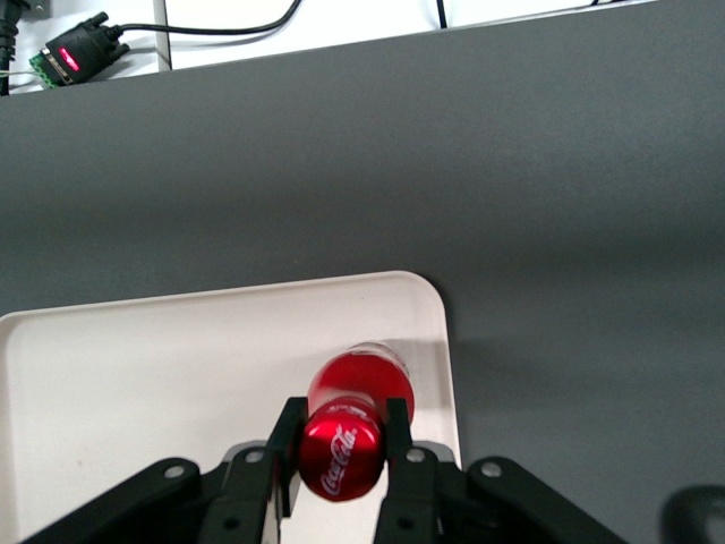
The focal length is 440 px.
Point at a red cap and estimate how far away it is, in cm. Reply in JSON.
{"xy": [341, 447], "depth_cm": 13.1}
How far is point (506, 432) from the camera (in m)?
0.323
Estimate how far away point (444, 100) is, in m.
0.334
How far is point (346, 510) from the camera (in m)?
0.331
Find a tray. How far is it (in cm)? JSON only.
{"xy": [114, 388], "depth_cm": 35.4}
